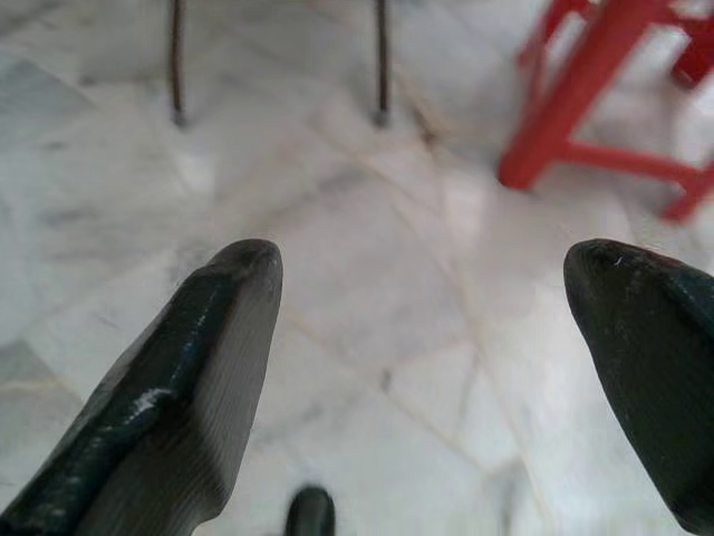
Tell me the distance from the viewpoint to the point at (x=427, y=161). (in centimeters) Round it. I'd say 88 cm.
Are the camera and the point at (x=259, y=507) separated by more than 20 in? Yes.
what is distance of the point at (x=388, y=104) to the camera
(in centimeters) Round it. Around 88 cm.
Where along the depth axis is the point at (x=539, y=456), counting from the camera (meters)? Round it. About 0.69 m from the camera.
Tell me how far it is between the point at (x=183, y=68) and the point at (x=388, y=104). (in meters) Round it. It comes to 0.45 m.
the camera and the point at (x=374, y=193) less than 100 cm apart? Yes.
